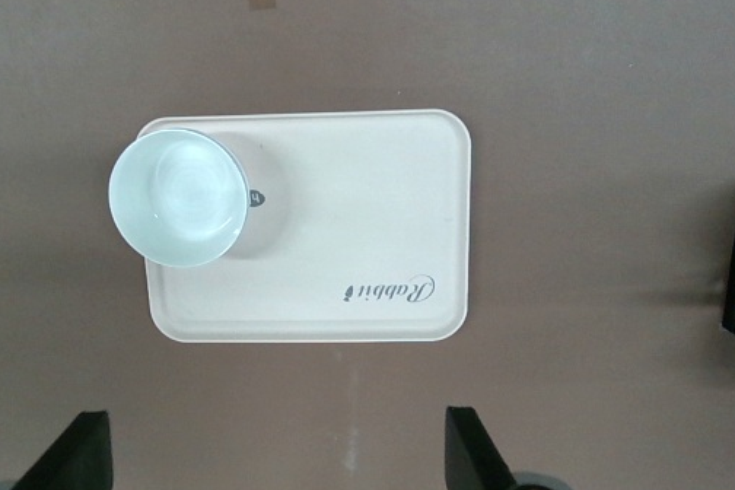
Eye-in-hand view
### Report the horizontal and vertical correction that brings the gripper in line with the light blue cup. Measure in millimeters. Use a full sentence.
To aim the arm at the light blue cup, jog it 119 millimetres to the left and 49 millimetres up.

### Give me the range from the camera to the light blue cup. Measure in millimeters. Use a full sentence.
From where the picture was taken, the light blue cup is about 521 millimetres away.

